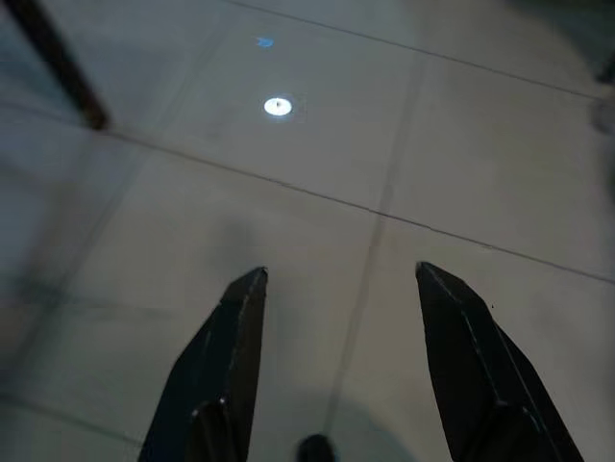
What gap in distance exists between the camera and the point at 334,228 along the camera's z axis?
0.83 m

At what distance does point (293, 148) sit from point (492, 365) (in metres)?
0.86

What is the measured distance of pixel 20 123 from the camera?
0.89 metres

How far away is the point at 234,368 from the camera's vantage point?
0.241 ft

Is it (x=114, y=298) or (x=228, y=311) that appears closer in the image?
(x=228, y=311)

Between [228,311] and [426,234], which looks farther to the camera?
[426,234]

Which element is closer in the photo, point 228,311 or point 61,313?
point 228,311

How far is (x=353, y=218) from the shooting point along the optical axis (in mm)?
841

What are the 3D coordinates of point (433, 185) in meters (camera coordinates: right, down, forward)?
(0.276, -0.100, 0.882)

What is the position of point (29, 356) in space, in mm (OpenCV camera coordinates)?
(-565, 254, 781)

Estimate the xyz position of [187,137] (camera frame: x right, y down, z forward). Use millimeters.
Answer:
(-282, -211, 896)

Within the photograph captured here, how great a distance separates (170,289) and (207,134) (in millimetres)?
362

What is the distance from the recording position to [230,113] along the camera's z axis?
933 mm

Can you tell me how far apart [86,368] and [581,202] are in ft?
3.68

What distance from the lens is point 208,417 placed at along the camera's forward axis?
2.60 inches

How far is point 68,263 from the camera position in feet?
2.62

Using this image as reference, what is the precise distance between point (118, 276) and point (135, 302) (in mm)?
64

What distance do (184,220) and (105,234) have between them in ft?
0.54

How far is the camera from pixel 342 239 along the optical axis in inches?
32.32

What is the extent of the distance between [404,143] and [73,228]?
75.0cm

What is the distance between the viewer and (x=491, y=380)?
0.228 feet
